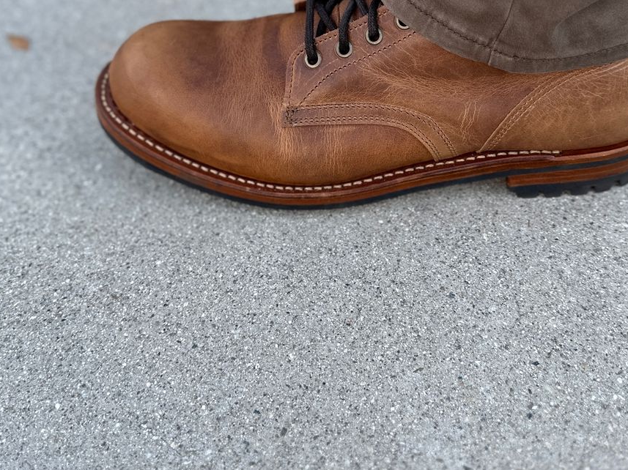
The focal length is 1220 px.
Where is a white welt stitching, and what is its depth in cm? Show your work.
Position in the image: (297, 187)
Opposite edges: (110, 116), (553, 155)
Size in pixels = √((553 - 110)² + (155 - 116)²) = 445 px
Real size ≈ 24.2 cm
Distance = focal length × real size / size in pixels = 1220 × 24.2 / 445 = 66.3 cm
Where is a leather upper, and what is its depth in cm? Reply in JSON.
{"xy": [364, 98], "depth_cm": 64.3}
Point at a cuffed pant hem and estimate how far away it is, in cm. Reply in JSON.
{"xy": [498, 50], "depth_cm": 61.2}
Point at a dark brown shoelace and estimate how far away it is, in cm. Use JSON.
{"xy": [344, 19], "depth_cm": 64.1}
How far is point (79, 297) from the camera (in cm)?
62.5
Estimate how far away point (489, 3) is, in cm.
59.6
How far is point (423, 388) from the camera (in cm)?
58.4
